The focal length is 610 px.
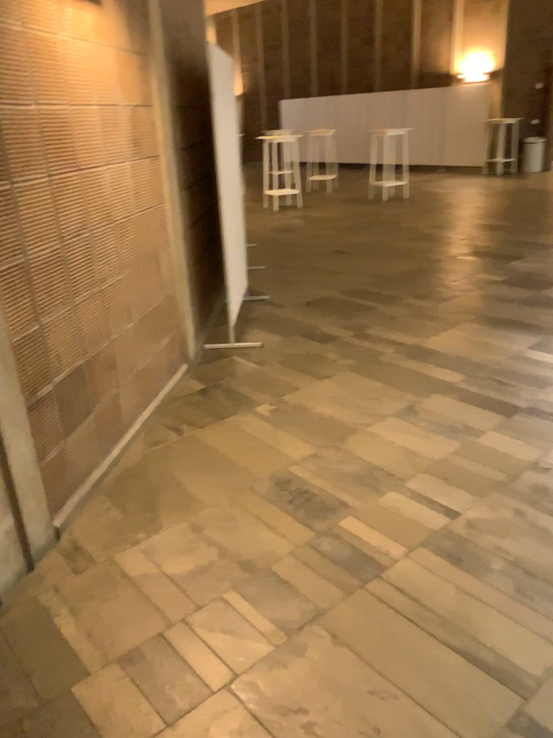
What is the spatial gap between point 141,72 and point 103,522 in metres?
2.25

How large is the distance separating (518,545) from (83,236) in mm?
2120

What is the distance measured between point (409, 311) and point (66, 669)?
371 cm

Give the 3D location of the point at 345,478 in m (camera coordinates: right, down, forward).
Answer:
(0.30, 0.49, 2.70)

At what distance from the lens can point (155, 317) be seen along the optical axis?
135 inches

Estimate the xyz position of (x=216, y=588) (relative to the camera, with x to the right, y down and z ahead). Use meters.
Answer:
(-0.21, 0.77, 2.11)

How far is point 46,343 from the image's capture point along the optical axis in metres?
2.32

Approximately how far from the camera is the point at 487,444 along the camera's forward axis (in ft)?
9.55

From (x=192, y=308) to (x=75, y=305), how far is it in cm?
165

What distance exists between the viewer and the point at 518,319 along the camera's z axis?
179 inches

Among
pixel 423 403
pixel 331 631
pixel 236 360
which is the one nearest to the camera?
pixel 331 631

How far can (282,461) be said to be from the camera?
2875mm

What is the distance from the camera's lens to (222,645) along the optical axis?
6.16ft

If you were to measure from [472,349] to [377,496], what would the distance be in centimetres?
186

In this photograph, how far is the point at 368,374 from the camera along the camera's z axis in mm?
3750

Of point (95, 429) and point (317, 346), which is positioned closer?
point (95, 429)

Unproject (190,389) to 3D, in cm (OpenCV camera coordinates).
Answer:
(-53, 13, 367)

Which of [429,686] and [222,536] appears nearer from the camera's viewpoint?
[429,686]

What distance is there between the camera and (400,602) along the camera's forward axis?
2006mm

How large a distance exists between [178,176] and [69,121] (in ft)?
5.10

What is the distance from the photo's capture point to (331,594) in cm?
206

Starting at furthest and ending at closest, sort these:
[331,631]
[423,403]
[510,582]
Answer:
[423,403] > [510,582] > [331,631]
